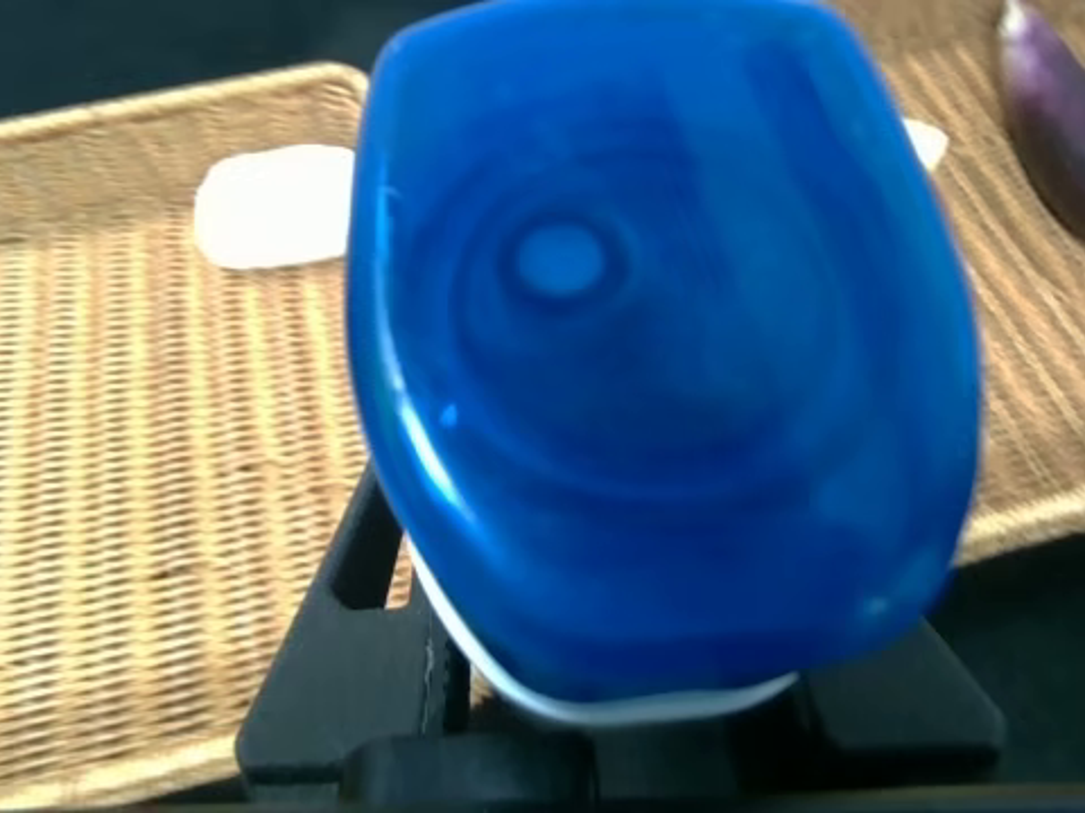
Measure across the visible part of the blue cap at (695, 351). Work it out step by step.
True size: about 5.1 cm
Edge pixels: (349, 351), (979, 351)
Apparent size = 979 - 349 = 630 px
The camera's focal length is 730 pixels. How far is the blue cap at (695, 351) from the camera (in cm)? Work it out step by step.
Distance from the camera = focal length * true size / apparent size = 730 * 5.1 / 630 = 5.9 cm
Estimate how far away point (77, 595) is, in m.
0.312
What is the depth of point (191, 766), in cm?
22.3
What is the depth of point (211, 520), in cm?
32.6
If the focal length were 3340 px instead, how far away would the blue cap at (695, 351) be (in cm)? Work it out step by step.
Distance from the camera = focal length * true size / apparent size = 3340 * 5.1 / 630 = 27.0 cm
